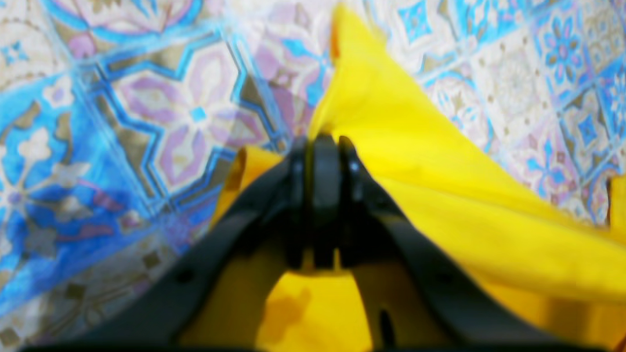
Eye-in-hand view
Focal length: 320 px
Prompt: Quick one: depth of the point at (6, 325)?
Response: 14.9cm or so.

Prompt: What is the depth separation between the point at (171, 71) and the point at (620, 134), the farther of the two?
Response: I'd say 18.7cm.

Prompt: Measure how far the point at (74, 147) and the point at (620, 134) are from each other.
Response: Roughly 53.0cm.

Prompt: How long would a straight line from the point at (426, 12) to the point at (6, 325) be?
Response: It's about 32.7cm.

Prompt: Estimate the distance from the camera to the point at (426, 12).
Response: The depth is 25.1cm.

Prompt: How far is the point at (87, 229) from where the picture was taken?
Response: That's 16.1cm.

